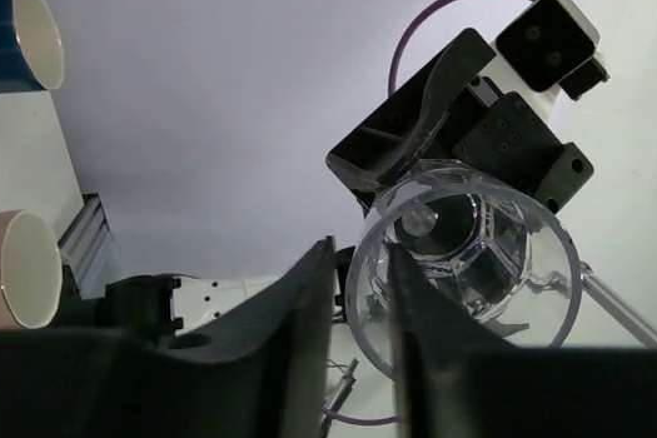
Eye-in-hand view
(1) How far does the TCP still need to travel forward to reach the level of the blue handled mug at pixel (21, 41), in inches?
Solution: Approximately 10 in
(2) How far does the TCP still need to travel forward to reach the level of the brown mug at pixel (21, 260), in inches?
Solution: Approximately 4 in
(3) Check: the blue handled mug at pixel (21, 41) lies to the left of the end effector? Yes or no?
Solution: Yes
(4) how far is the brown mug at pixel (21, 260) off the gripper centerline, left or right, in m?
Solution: 0.25 m left
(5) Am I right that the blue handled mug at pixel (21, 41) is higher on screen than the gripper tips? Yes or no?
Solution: Yes
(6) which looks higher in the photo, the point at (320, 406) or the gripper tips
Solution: The gripper tips
